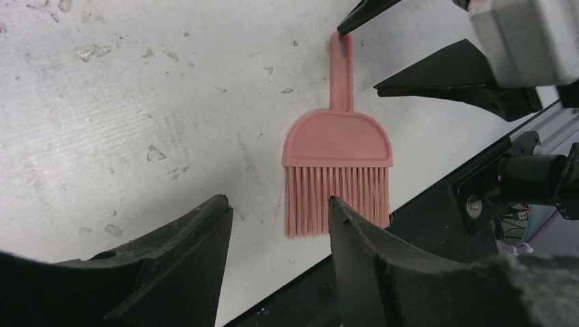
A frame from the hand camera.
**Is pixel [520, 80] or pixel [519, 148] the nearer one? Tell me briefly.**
Pixel [520, 80], by the look of it.

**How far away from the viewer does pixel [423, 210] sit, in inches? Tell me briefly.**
The camera is 13.2 inches from pixel [423, 210].

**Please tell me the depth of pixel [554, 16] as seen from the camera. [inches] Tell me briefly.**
It's roughly 3.6 inches from the lens.

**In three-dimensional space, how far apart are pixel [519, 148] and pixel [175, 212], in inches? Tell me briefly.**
They're about 18.1 inches apart.

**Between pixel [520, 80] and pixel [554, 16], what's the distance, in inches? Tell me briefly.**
That's roughly 1.0 inches.

